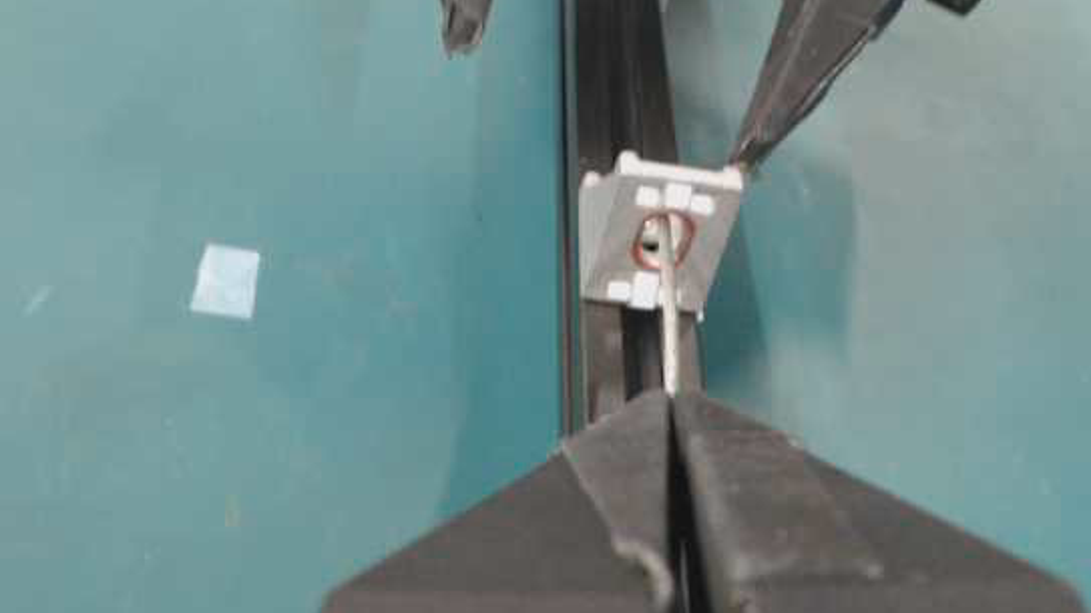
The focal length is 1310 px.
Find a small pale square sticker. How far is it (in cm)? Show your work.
Pixel: (226, 282)
Edge pixels: (196, 277), (256, 286)
Size in the image = √((256 − 196)² + (286 − 277)²) = 61 px
Real size ≈ 1.1 cm
Distance = focal length × real size / size in the image = 1310 × 1.1 / 61 = 23.6 cm
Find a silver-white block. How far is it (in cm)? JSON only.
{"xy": [664, 242], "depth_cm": 19.8}
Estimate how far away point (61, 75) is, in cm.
27.1
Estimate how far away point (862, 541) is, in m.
0.094
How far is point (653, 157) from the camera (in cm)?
23.9
